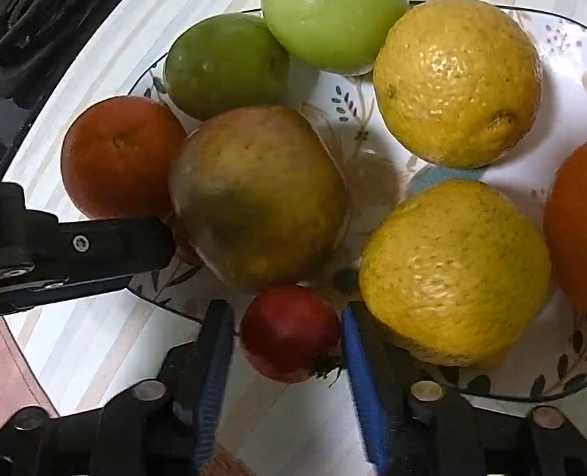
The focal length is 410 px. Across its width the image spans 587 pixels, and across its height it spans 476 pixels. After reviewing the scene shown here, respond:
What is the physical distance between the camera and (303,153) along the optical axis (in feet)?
0.411

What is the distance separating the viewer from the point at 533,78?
0.108m

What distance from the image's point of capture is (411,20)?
0.116 m

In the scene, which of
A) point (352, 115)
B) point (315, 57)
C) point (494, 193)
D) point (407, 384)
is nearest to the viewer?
point (407, 384)

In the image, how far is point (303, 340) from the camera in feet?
0.371

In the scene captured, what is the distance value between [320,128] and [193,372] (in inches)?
5.21

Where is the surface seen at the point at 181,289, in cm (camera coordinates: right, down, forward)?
(-4.8, 2.3, 17.3)

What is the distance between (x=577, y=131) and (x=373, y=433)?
145mm

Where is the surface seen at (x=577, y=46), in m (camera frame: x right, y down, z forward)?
(0.122, -0.079, 0.130)

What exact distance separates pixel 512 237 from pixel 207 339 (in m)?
0.080

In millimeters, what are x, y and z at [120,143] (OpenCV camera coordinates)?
(-72, -39, 158)

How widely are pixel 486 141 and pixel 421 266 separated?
0.049 metres

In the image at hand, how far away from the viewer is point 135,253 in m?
0.126

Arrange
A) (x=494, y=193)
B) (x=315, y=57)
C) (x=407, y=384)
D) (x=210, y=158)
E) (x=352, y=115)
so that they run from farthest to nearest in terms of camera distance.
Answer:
(x=352, y=115) → (x=315, y=57) → (x=210, y=158) → (x=494, y=193) → (x=407, y=384)

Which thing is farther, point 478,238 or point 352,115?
point 352,115

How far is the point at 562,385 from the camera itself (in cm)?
10.4

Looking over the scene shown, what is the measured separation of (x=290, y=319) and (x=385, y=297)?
27 mm

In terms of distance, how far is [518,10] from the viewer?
0.459ft

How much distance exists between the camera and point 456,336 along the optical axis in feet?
0.324

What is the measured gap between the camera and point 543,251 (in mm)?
98

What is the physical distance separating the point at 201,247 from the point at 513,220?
3.74 inches

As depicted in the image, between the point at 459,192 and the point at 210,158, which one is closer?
the point at 459,192

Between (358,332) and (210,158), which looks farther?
(210,158)
